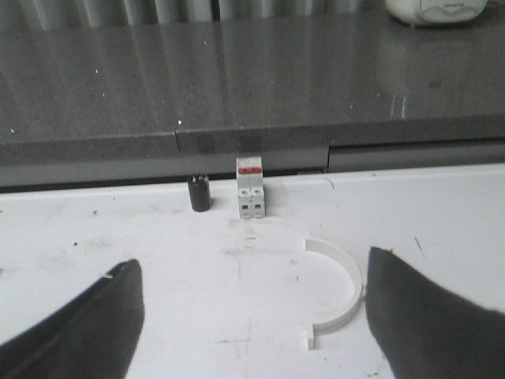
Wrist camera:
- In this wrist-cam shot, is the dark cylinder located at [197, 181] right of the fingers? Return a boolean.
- False
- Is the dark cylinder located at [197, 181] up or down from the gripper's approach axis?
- Down.
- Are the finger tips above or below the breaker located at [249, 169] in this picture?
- Below.
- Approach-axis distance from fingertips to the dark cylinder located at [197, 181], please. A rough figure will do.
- 40 cm.
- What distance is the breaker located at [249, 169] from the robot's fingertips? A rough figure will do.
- 40 cm.
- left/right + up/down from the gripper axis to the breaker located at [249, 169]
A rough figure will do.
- Left by 1 cm, then down by 10 cm.
